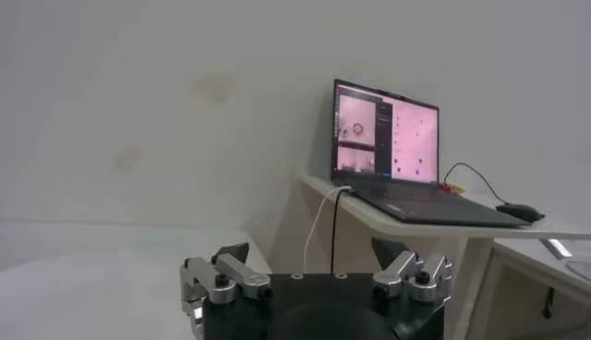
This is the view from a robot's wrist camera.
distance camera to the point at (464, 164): 1019 mm
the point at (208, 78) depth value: 667 mm
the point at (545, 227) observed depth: 685 mm
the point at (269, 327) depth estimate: 126 mm
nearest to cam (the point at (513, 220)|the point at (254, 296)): The point at (254, 296)
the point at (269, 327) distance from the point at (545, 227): 804 mm
